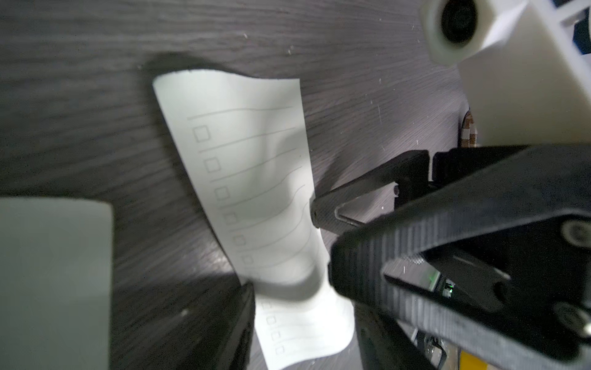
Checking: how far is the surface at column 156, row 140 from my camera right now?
About 66 millimeters

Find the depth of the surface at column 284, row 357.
About 112 millimeters

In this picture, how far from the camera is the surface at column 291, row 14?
About 96 millimeters

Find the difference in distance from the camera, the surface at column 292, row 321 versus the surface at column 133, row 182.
About 49 millimeters

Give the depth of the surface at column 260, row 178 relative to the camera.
About 94 millimeters

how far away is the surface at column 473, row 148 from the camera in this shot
About 101 millimeters

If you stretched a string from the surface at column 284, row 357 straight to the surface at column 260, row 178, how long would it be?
About 93 millimeters

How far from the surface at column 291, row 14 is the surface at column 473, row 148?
About 105 millimeters

